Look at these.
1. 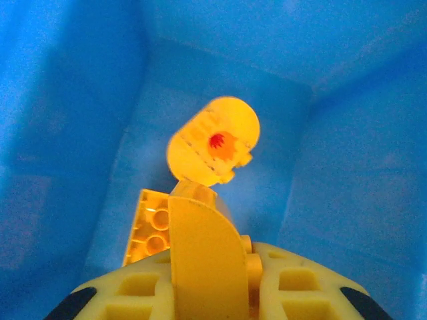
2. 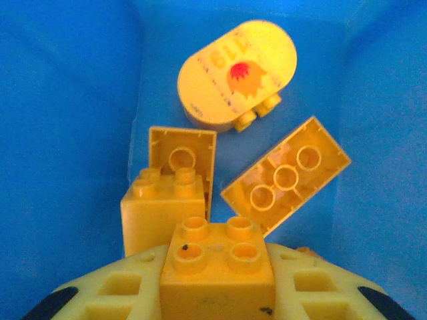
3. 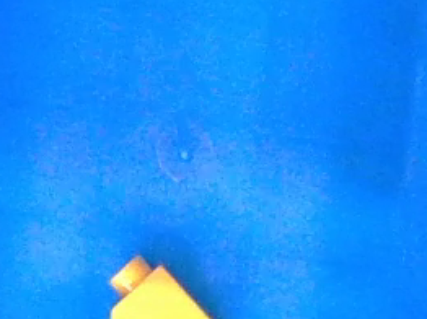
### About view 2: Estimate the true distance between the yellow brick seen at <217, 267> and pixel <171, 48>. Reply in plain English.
The distance from the yellow brick seen at <217, 267> to pixel <171, 48> is 5.4 inches.

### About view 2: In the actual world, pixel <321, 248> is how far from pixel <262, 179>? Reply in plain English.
The direct distance between pixel <321, 248> and pixel <262, 179> works out to 2.3 inches.

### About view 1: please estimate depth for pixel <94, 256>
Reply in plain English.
The depth of pixel <94, 256> is 6.7 inches.

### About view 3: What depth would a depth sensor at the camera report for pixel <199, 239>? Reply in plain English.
The range from the camera to pixel <199, 239> is 7.2 inches.

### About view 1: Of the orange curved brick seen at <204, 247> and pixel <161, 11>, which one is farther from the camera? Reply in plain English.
Between the orange curved brick seen at <204, 247> and pixel <161, 11>, the one that lies farther from the camera is pixel <161, 11>.

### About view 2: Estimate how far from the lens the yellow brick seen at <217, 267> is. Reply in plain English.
From where the picture was taken, the yellow brick seen at <217, 267> is about 2.7 inches away.

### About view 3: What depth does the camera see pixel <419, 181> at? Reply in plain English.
Seen from the camera, pixel <419, 181> lies at a depth of 7.1 inches.

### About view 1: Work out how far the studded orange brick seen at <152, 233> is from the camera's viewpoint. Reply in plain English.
The studded orange brick seen at <152, 233> sits 6.1 inches from the camera.

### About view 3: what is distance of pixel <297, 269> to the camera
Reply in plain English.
Pixel <297, 269> appears at a camera distance of 7.2 inches.

